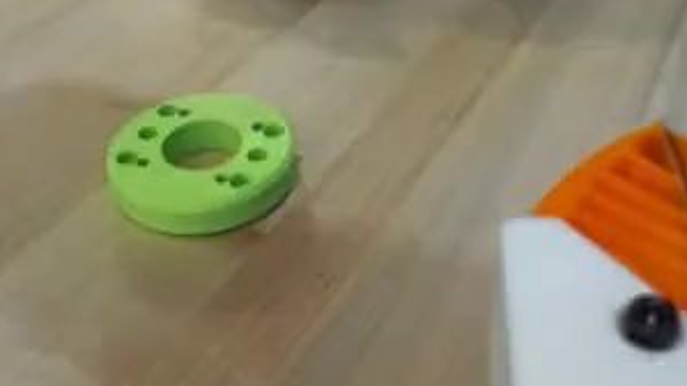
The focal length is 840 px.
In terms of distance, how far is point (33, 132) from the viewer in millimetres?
464

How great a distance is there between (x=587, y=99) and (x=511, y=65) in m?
0.054

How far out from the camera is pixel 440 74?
1.622 ft

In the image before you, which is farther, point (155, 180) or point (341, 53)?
point (341, 53)

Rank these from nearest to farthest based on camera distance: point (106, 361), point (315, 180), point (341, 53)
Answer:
point (106, 361), point (315, 180), point (341, 53)

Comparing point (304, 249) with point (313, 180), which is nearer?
point (304, 249)

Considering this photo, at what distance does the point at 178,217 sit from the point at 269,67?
0.144 metres

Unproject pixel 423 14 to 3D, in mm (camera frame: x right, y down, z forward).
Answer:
(53, -118, 545)

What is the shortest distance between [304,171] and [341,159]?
2.1cm

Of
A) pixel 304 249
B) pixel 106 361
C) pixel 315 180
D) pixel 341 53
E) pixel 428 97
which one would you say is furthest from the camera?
pixel 341 53

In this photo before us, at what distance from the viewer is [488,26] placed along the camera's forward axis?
0.534 m

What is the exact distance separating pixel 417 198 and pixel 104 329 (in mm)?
151

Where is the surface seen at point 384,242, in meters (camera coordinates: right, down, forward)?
(0.020, 0.023, 0.393)

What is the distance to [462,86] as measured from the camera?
1.587 feet

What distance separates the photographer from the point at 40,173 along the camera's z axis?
43.8 centimetres

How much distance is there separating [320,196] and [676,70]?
23.9 centimetres

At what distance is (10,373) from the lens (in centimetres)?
35.1

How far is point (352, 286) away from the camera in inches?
14.76

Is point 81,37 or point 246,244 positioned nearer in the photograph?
point 246,244

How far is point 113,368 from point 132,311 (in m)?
0.028

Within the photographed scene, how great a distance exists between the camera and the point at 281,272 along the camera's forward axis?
0.383 meters

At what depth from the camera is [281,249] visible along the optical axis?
15.49 inches

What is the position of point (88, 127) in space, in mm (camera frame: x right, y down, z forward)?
(-133, -36, 466)
